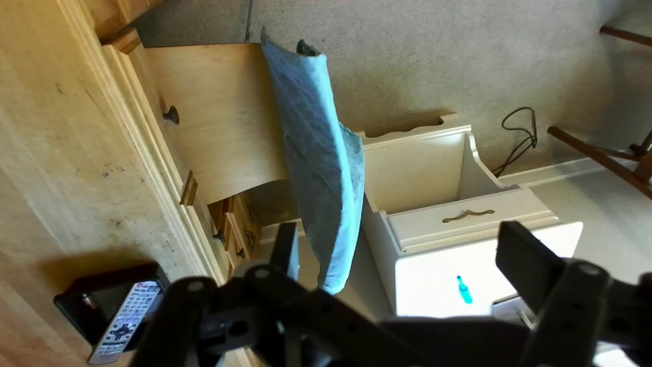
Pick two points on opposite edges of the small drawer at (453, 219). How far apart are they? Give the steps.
Real span ≈ 40.9 cm
Edge pixels: (393, 233), (540, 201)
Apparent span = √((540 − 393)² + (233 − 201)²) = 150 px
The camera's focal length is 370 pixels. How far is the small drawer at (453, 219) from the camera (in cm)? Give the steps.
Distance = focal length × real span / apparent span = 370 × 40.9 / 150 = 100.9 cm
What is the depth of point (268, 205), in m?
1.557
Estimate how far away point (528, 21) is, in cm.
128.1
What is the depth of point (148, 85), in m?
0.563
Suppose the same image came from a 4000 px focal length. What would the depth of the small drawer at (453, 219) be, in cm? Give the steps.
Distance = focal length × real span / apparent span = 4000 × 40.9 / 150 = 1090.7 cm
